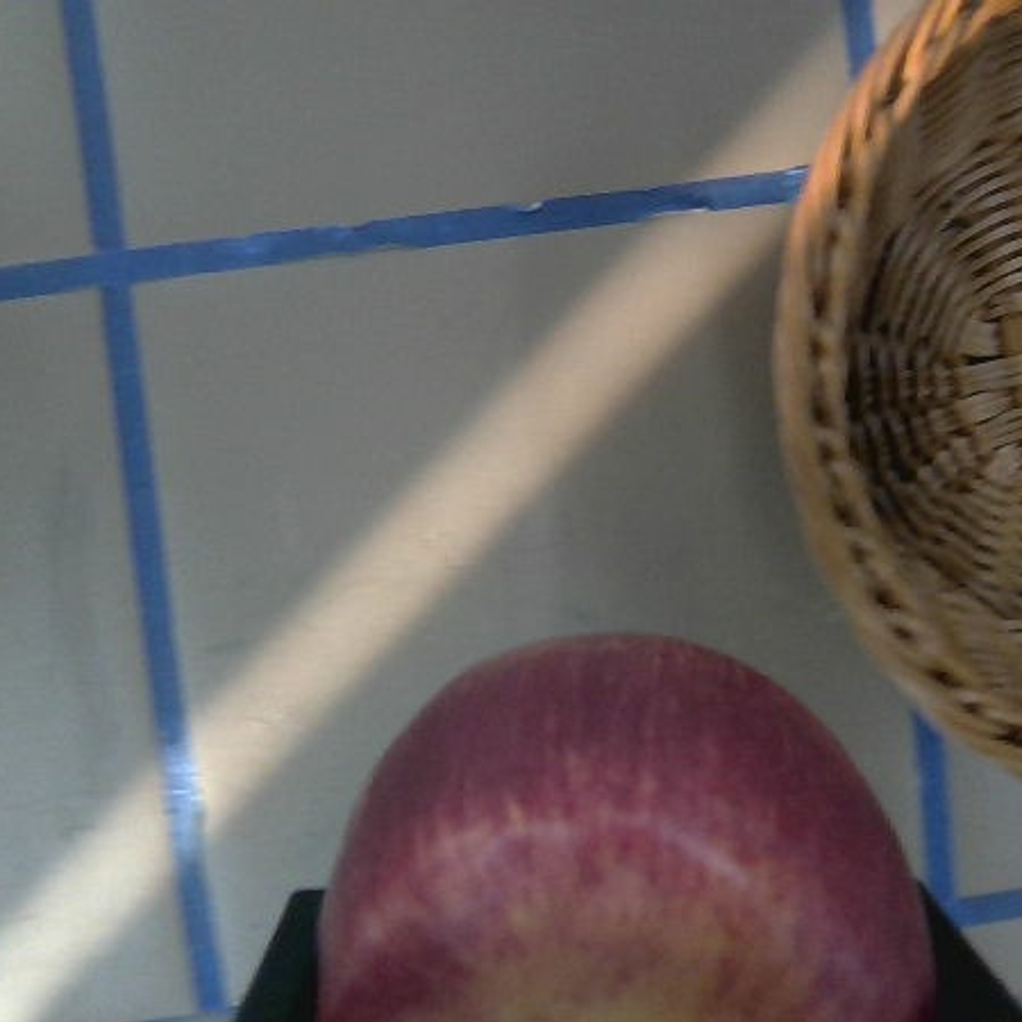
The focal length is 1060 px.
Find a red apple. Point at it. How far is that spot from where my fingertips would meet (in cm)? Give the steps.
Where the fingertips would meet: pixel (600, 925), depth ≈ 16.0 cm
Red apple: pixel (621, 875), depth ≈ 10.7 cm
Forward = object depth - fingertip depth = 10.7 - 16.0 = -5.3 cm
Right of the fingertips ≈ -0.2 cm
Down from the fingertips ≈ -2.4 cm
Distance = sqrt(forward^2 + right^2 + down^2) = sqrt((-5.3)^2 + (-0.2)^2 + (-2.4)^2) = 5.8 cm
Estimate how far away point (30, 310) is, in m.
0.315
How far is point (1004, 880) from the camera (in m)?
0.346
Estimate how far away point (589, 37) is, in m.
0.319
